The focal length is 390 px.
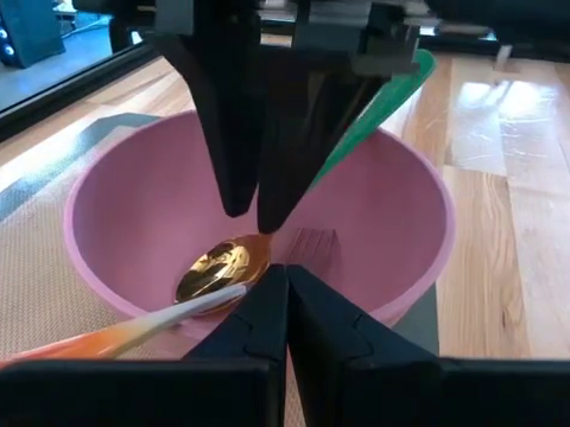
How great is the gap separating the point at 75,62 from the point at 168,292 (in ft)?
11.507

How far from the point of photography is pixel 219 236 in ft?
0.714

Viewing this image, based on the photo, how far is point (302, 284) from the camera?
0.300ft

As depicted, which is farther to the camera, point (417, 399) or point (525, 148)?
point (525, 148)

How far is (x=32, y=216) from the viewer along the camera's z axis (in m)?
0.246

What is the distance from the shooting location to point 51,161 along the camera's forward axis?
299 millimetres

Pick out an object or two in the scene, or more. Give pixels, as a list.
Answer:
- green handle [380,107]
- gold spoon [215,267]

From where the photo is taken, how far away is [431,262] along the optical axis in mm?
133

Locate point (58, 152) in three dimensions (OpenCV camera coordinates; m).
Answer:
(-0.193, -0.052, 0.311)

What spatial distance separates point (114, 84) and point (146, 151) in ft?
0.961

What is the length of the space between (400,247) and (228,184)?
3.07 inches

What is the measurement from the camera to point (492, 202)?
0.275m

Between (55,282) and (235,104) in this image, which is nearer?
(235,104)

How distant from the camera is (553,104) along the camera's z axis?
403 mm

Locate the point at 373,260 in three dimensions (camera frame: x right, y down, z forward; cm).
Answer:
(4.0, 2.2, 18.0)

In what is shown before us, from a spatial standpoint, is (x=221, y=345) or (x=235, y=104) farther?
(x=235, y=104)

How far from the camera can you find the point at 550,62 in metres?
0.500

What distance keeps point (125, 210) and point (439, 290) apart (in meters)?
0.168
